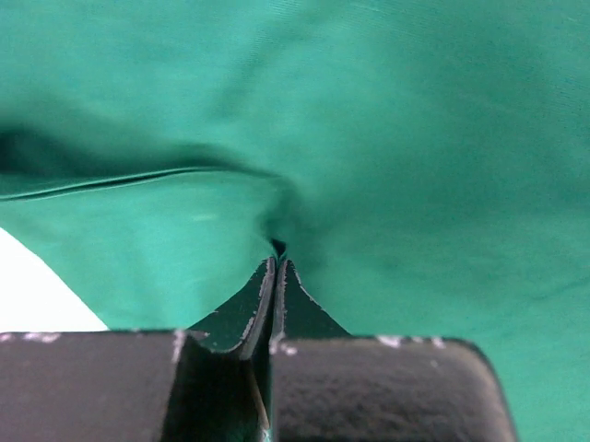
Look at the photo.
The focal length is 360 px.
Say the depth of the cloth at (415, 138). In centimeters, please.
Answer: Approximately 13.9 cm.
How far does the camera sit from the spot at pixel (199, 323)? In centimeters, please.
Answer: Approximately 8.3 cm.
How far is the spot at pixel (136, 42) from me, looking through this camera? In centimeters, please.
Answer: Approximately 15.7 cm.
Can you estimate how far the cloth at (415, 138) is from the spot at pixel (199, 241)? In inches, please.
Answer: Approximately 4.8 in.
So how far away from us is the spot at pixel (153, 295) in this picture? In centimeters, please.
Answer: Approximately 22.6 cm.
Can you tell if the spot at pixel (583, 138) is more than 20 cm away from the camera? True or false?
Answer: False.
